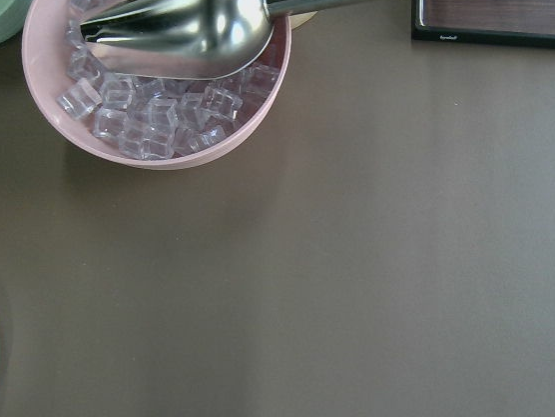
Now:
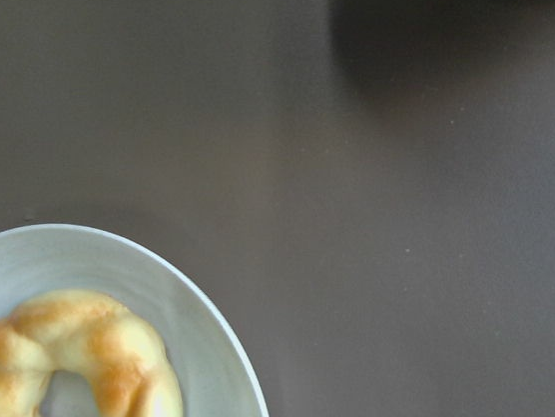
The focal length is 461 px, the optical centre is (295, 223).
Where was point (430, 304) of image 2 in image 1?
[90, 289]
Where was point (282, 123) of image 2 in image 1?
[32, 194]
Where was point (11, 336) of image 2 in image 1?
out of view
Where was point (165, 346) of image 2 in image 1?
out of view
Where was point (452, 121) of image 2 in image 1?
[114, 203]
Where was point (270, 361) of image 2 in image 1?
[8, 314]
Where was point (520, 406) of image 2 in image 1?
[123, 337]
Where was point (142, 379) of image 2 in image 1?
out of view
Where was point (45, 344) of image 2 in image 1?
out of view
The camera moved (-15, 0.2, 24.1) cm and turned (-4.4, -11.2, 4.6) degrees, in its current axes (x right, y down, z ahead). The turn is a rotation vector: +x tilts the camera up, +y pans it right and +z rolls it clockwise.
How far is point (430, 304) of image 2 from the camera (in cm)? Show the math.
Match in image 1: (90, 289)
Lens distortion: small
Corrected for the turn = (90, 289) rotated by (4.4, 11.2, -4.6) degrees = (196, 262)
Parallax in x = 196 − 430 = -234 px
Pixels from centre = 196 − 295 = -99 px
Depth = (focal length × move right − pixels from centre × move ahead) ÷ parallax = (461 × (-15) − (-99) × 24.1) ÷ (-234) = (-6915 − (-2385.9)) ÷ (-234) = -4529.1 ÷ (-234) = 19.4 cm
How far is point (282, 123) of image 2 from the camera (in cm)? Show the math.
Match in image 1: (32, 194)
Lens distortion: small
Corrected for the turn = (32, 194) rotated by (4.4, 11.2, -4.6) degrees = (137, 178)
Parallax in x = 137 − 282 = -145 px
Pixels from centre = 137 − 295 = -158 px
Depth = (focal length × move right − pixels from centre × move ahead) ÷ parallax = (461 × (-15) − (-158) × 24.1) ÷ (-145) = (-6915 − (-3807.8)) ÷ (-145) = -3107.2 ÷ (-145) = 21.4 cm
